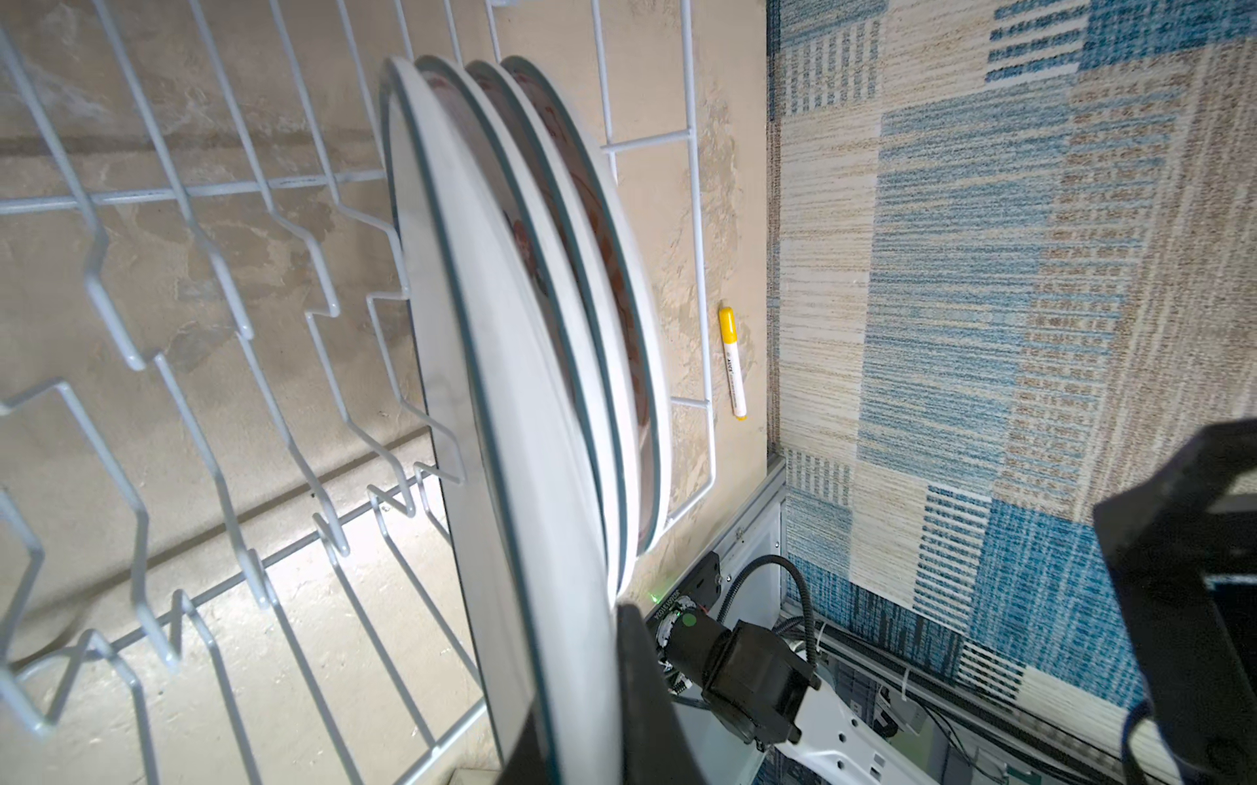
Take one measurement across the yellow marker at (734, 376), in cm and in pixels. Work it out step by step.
Physical size ≈ 13.5 cm
Edges: (725, 307), (740, 419)
Size in the image = sqrt((740 - 725)^2 + (419 - 307)^2) = 113 px
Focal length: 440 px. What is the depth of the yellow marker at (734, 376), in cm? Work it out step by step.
Depth = focal length * physical size / size in the image = 440 * 13.5 / 113 = 52.6 cm
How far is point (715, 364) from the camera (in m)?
0.496
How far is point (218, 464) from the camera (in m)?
0.201
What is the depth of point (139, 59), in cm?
16.4
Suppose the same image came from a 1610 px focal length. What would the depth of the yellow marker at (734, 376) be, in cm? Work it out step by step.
Depth = focal length * physical size / size in the image = 1610 * 13.5 / 113 = 192.3 cm
